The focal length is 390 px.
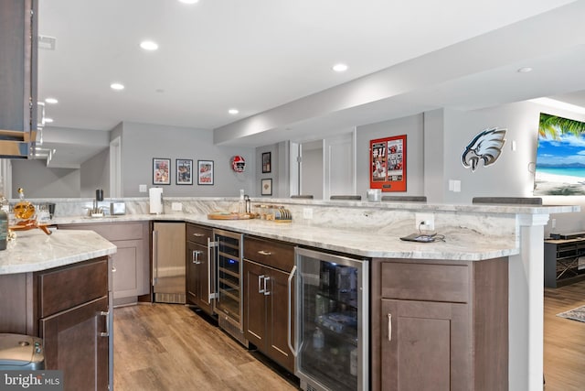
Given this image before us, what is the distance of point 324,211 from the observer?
318 centimetres

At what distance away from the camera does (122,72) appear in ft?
12.1

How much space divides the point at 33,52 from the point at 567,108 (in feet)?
21.7

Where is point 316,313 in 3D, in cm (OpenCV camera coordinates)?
(14, 70, 229)

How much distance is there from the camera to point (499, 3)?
7.73 feet

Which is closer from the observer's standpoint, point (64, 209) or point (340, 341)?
point (340, 341)

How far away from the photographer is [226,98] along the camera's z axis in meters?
4.66

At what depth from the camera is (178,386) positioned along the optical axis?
7.72 ft

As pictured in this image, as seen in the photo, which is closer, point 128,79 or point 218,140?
point 128,79

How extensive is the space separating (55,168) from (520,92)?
1391cm

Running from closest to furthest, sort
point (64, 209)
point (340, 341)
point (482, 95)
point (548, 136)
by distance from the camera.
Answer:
point (340, 341)
point (482, 95)
point (64, 209)
point (548, 136)

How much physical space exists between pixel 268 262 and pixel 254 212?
5.21ft

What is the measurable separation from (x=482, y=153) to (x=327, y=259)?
3.23 m

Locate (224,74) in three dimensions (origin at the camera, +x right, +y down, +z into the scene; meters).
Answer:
(-0.66, -1.17, 3.76)

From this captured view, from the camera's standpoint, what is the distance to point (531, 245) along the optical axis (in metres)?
1.92

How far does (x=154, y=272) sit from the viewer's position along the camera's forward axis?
13.8ft

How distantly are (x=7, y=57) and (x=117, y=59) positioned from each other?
7.14ft

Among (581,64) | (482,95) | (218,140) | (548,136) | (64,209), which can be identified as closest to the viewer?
(581,64)

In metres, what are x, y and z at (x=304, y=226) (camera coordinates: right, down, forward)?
(0.10, 0.25, 3.18)

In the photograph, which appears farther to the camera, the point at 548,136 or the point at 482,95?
the point at 548,136

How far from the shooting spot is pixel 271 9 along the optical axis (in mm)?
2449

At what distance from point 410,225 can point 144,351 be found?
214 centimetres

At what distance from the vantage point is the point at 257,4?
2.38m
